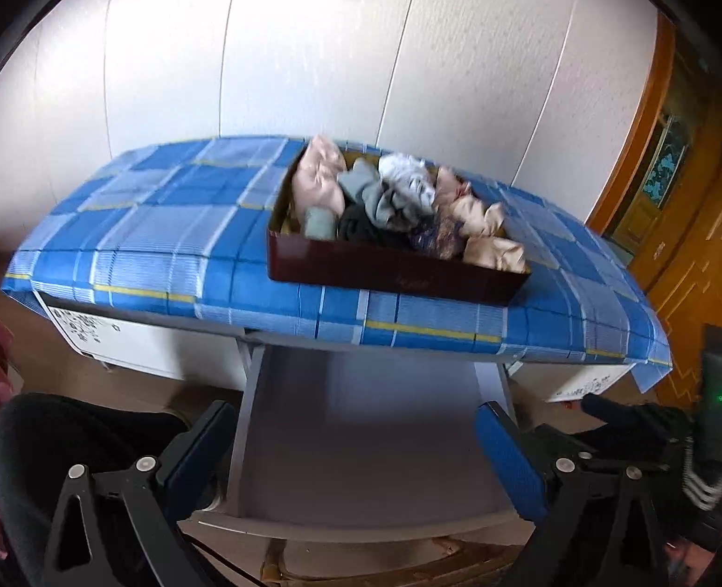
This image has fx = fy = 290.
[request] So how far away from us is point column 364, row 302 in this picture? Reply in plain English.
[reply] Its depth is about 30 cm.
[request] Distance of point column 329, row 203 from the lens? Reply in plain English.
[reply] 33 cm or so.
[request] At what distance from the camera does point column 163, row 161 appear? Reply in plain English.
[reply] The depth is 46 cm.
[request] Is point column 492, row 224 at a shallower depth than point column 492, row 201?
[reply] yes
